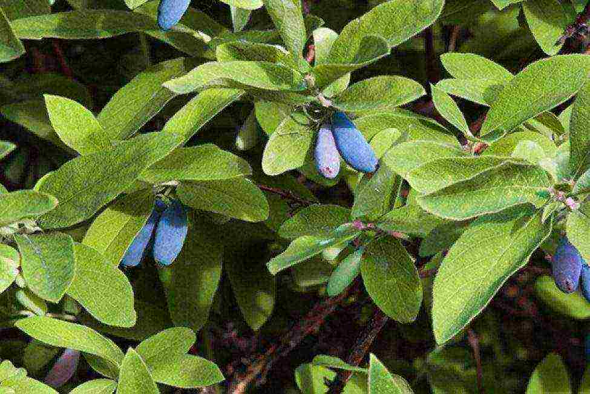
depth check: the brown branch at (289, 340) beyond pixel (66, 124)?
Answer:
Yes
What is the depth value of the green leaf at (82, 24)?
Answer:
About 0.359m
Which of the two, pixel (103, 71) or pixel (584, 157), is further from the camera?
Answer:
Pixel (103, 71)
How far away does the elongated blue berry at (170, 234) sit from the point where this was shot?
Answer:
About 0.331m
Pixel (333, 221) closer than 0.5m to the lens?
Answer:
Yes
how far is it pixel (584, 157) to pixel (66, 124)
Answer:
About 0.144m
